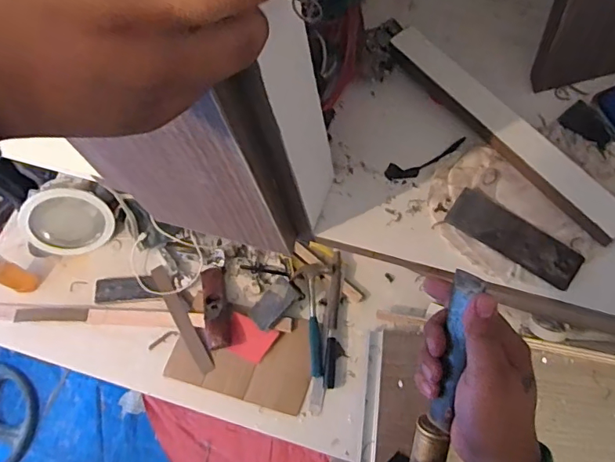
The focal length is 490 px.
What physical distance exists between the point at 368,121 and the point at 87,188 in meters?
0.853

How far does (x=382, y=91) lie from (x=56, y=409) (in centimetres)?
203.9

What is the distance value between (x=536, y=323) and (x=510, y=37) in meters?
0.670

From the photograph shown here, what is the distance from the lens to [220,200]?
0.447 m

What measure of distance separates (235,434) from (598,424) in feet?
4.378

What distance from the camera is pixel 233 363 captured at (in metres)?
1.083

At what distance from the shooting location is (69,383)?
2.057 metres

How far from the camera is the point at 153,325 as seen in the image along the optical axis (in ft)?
3.715

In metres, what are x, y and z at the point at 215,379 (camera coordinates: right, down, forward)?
(-0.198, 0.329, 1.079)

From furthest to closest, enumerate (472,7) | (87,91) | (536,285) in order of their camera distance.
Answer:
(472,7)
(536,285)
(87,91)

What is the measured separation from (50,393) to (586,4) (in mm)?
2228

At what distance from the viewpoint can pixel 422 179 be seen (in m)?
0.508

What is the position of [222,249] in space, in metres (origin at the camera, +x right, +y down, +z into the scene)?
(-0.194, 0.048, 1.172)

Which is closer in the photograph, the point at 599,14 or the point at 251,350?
the point at 599,14

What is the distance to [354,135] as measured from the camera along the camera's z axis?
0.544 metres

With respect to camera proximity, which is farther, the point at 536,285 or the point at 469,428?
the point at 536,285

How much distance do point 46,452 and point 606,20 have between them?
225.9 cm

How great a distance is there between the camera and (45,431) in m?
2.003

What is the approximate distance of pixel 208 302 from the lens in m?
1.110

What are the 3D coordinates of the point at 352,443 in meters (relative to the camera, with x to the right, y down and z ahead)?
(0.095, 0.439, 0.970)

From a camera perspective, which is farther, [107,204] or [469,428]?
[107,204]

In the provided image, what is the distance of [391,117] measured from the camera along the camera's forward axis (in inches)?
21.56

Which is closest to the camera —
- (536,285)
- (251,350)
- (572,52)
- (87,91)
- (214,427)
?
(87,91)
